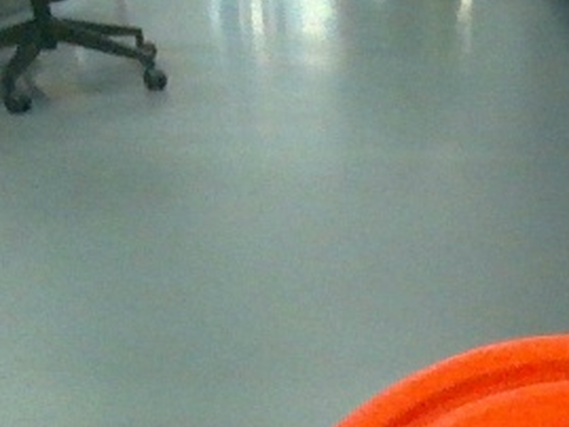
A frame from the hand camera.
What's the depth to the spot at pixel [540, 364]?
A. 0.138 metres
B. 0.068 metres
B

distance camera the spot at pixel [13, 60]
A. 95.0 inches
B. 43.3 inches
A

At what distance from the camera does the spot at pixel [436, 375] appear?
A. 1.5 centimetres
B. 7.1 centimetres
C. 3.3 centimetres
B

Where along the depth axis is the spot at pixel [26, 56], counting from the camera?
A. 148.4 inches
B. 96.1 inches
B

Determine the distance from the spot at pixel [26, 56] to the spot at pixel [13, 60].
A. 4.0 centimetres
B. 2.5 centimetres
A

